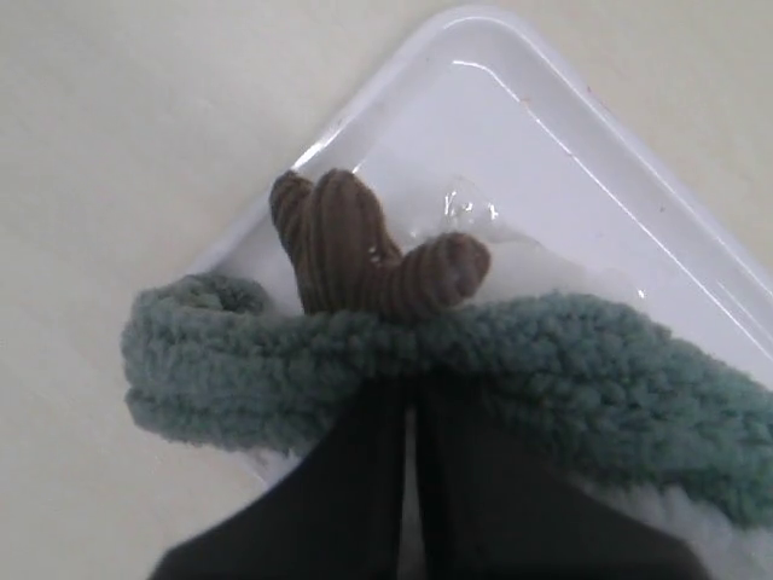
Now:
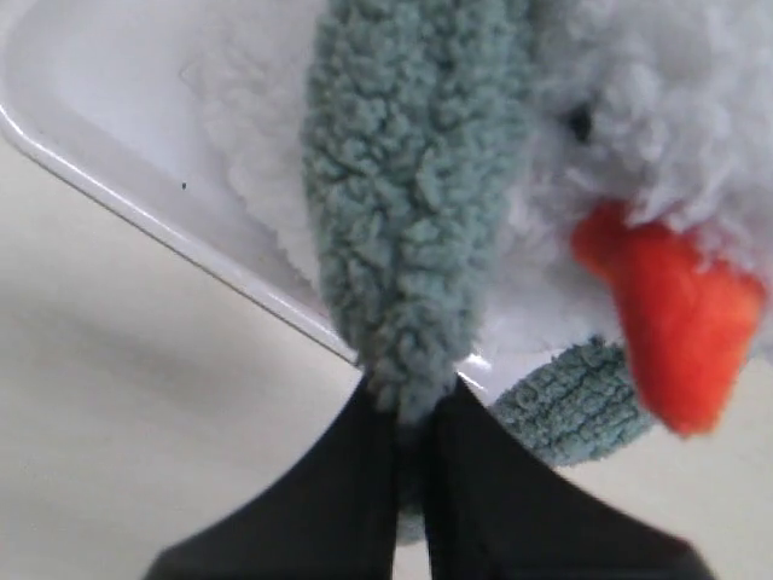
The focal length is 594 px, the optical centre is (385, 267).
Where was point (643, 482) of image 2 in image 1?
out of view
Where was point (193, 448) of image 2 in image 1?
out of view
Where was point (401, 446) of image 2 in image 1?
on the gripper
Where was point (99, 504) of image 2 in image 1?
out of view
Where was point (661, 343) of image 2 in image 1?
out of view
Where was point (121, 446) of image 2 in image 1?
out of view
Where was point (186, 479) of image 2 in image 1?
out of view
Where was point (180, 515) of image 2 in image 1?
out of view
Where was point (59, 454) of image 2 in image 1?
out of view
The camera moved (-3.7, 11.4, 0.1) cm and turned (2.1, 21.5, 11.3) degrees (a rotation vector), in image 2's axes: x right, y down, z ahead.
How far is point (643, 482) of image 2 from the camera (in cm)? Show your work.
In image 1: out of view, so can't triangulate
Depth ≈ 30.7 cm
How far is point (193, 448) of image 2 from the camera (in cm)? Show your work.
In image 1: out of view, so can't triangulate
Depth ≈ 21.1 cm
